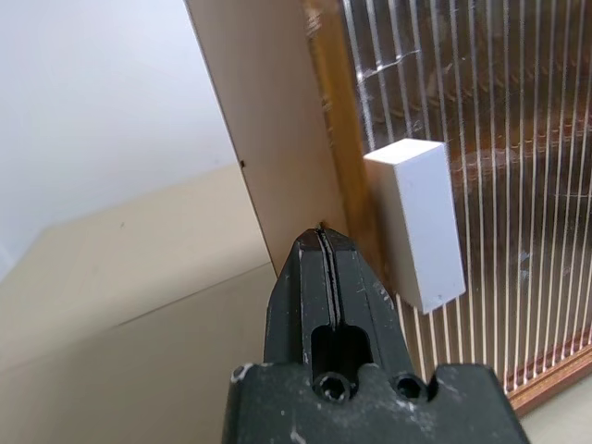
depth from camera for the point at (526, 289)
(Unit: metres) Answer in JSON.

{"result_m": 0.180}

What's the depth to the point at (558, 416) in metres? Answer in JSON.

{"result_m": 0.186}

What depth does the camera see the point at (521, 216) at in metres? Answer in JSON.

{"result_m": 0.146}

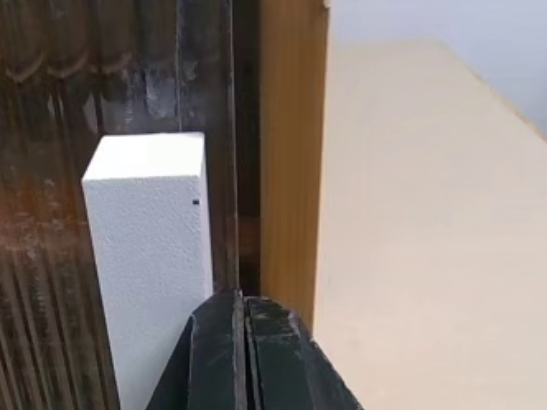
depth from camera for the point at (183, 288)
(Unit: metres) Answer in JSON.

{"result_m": 0.098}

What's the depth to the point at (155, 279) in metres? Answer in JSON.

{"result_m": 0.097}

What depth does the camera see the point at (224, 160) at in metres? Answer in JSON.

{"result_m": 0.114}

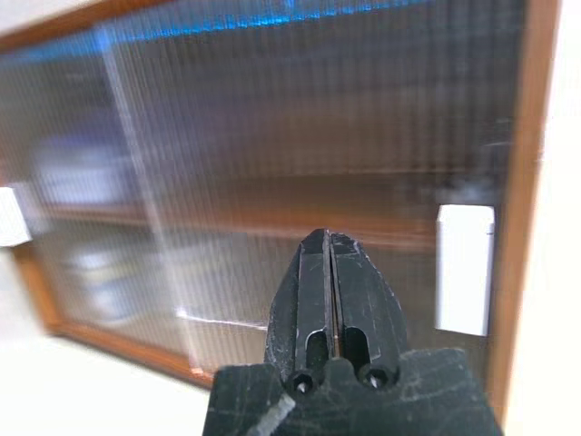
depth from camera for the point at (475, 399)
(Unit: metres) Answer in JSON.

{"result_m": 0.052}

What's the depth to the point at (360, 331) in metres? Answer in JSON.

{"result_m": 0.068}

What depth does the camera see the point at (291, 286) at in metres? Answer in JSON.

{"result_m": 0.082}

